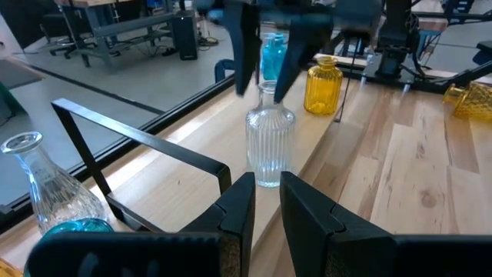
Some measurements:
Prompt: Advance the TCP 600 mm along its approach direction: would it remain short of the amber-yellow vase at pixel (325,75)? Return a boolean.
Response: False

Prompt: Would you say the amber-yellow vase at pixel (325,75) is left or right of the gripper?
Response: right

